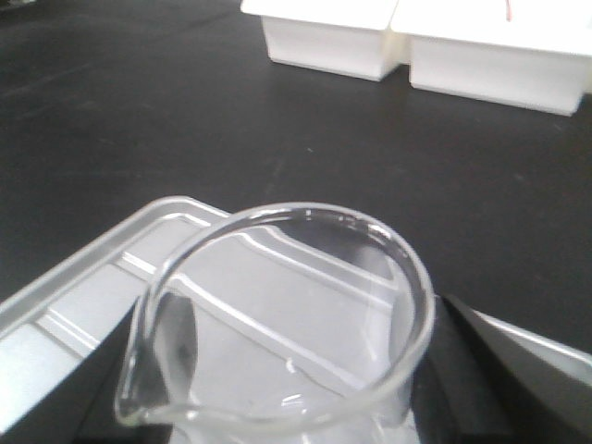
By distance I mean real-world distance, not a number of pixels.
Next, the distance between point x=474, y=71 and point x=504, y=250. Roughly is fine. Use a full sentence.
The vector from point x=474, y=71 to point x=504, y=250 has a length of 18 centimeters.

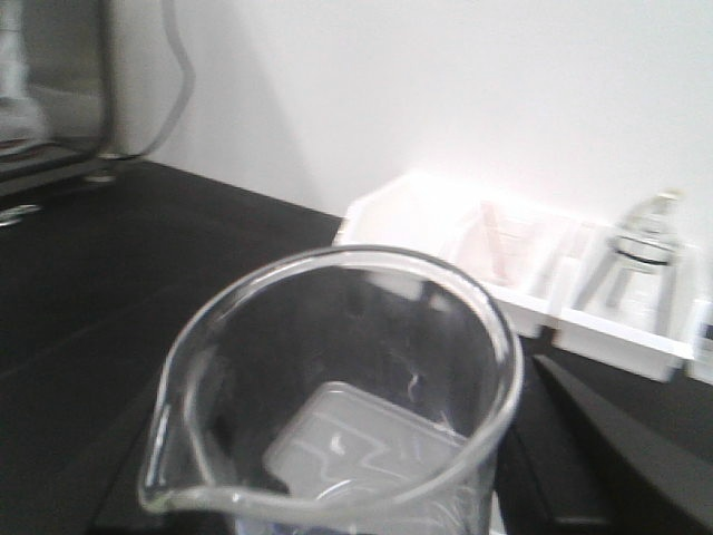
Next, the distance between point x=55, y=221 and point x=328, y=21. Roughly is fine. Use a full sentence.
The vector from point x=55, y=221 to point x=328, y=21 has a length of 56 centimeters.

